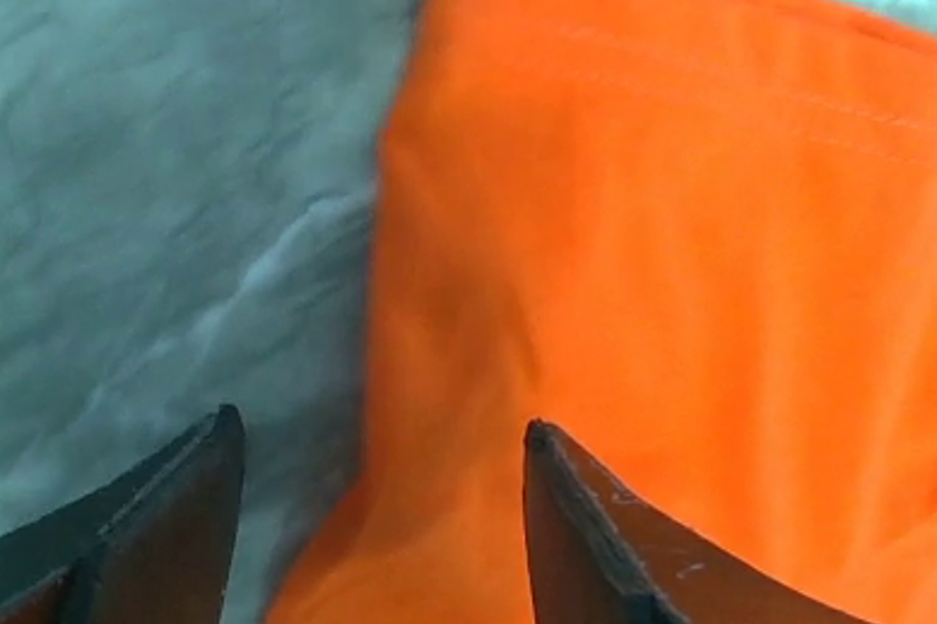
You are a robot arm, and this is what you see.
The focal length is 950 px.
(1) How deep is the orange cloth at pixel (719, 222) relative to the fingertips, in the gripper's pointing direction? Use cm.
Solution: Looks like 4.4 cm.
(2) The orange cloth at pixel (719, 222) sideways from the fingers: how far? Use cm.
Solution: Looks like 6.0 cm right.
